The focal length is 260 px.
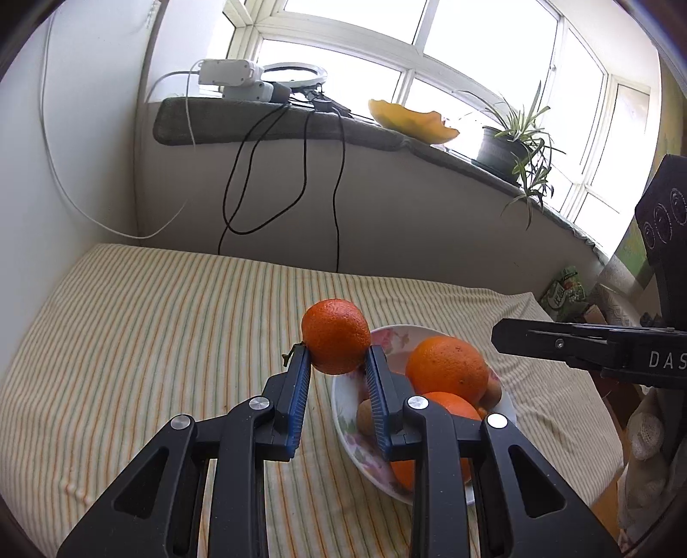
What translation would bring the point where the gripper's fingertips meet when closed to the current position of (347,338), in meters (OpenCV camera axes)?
(0.004, -0.010, -0.014)

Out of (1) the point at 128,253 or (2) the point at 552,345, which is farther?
(1) the point at 128,253

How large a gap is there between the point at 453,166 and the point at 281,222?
33.5cm

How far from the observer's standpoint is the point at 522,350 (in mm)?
104

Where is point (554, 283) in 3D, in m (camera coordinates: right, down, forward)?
(0.757, -0.005, 0.694)

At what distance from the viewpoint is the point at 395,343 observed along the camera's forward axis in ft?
0.81

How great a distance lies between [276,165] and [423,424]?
40.2 cm

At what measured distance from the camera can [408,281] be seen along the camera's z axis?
0.38 m

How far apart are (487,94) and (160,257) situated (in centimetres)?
155.3

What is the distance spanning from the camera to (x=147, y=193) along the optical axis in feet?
1.19

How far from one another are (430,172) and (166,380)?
1.612ft

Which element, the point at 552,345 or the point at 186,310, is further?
the point at 186,310

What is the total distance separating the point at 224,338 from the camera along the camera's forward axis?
0.735 feet

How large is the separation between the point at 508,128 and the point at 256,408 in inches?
28.69

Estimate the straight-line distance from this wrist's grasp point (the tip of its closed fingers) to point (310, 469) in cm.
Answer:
10.0

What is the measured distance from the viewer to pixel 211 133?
1.088ft

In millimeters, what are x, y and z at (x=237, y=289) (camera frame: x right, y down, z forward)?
(-111, 5, 276)

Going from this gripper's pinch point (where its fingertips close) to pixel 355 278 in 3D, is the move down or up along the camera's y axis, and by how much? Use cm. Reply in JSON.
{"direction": "up", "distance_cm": 4.3}

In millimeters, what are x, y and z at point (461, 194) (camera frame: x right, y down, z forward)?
(246, -181, 465)

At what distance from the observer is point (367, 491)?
0.475ft

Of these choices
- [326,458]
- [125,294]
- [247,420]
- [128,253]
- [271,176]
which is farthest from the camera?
[271,176]

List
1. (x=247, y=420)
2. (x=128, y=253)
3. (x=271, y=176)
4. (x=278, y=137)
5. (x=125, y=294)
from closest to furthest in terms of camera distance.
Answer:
(x=247, y=420) < (x=125, y=294) < (x=128, y=253) < (x=278, y=137) < (x=271, y=176)

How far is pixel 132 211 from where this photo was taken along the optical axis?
365 millimetres

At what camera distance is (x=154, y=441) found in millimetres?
56

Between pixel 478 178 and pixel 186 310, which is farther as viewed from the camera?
pixel 478 178

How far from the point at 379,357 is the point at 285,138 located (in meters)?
0.37

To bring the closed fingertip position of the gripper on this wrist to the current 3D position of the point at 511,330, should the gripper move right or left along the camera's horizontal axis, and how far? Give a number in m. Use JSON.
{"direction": "right", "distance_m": 0.087}
